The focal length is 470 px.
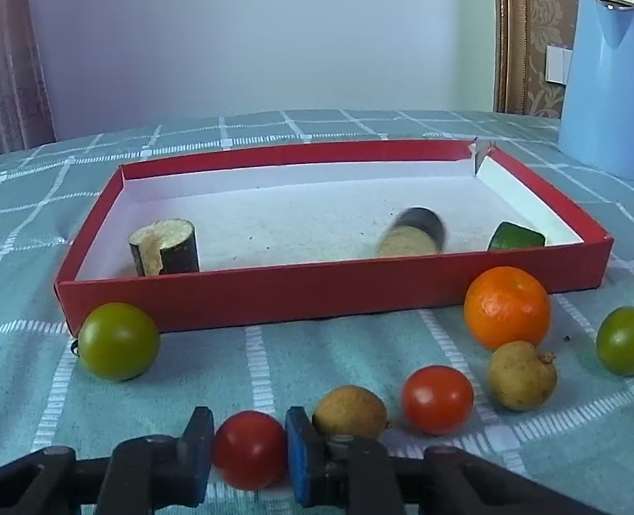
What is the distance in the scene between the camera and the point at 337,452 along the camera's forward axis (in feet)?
0.322

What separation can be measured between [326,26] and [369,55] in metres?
0.128

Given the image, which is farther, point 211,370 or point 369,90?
point 369,90

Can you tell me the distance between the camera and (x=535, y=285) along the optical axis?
205 mm

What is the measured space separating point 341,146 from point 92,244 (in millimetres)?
219

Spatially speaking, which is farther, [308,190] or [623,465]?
[308,190]

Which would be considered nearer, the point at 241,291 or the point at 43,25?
the point at 241,291

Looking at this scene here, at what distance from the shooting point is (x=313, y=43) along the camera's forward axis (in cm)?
108.3

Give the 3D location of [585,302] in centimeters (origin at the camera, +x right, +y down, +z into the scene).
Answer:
(16.3, 2.2, 24.6)

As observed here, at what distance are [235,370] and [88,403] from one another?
0.066 m

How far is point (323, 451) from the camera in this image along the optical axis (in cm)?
10.0

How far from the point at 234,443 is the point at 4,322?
17.8 centimetres

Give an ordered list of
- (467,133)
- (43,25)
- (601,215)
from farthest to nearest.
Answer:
(43,25)
(467,133)
(601,215)

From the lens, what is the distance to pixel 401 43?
107.0 centimetres

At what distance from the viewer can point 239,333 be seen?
217 mm

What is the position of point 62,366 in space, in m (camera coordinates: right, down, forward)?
(-0.119, 0.050, 0.190)

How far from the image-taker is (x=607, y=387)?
185mm

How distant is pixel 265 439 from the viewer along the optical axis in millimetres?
128

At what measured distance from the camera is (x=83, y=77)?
1.120 metres

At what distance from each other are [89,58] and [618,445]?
4.447 ft

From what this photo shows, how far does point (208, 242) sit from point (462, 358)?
174mm

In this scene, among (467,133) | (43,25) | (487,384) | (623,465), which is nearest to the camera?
(623,465)

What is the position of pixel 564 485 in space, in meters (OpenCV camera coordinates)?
(0.095, 0.080, 0.139)
